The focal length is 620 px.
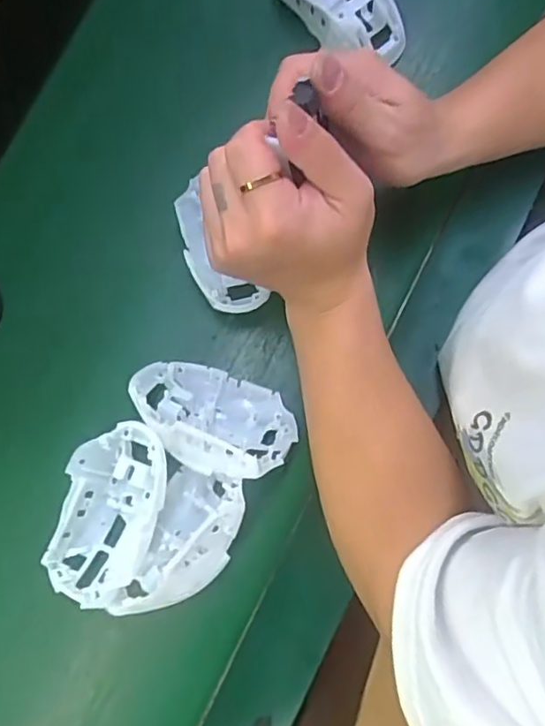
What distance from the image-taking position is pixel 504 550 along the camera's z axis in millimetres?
297

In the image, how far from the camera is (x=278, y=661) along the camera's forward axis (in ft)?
1.400

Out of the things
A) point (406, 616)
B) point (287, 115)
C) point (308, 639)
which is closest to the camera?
point (287, 115)

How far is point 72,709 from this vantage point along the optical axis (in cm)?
43.3

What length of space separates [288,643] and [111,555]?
134 millimetres

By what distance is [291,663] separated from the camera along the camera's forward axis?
425 millimetres

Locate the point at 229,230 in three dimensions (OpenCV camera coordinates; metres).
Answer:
(-0.023, -0.070, 0.329)

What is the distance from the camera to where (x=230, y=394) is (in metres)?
0.439

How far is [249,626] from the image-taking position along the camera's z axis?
43.3 cm

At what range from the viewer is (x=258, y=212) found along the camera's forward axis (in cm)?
31.3

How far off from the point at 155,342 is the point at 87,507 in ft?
0.404

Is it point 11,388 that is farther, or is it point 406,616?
point 11,388

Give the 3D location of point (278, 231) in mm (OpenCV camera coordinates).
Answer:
(3, -67, 315)

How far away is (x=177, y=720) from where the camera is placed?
0.428 m

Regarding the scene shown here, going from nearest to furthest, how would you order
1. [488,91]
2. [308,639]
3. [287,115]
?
1. [287,115]
2. [488,91]
3. [308,639]

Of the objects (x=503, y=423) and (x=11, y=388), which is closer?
(x=503, y=423)

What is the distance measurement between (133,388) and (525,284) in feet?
0.821

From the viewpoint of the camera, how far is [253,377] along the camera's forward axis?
45.0cm

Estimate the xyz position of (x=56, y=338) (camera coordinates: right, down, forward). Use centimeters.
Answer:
(-15.7, -1.8, 45.7)

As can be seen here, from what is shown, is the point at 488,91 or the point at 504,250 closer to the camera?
the point at 488,91

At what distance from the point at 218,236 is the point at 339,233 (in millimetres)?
66

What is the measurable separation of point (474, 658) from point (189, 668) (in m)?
0.222

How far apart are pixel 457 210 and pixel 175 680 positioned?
0.395m
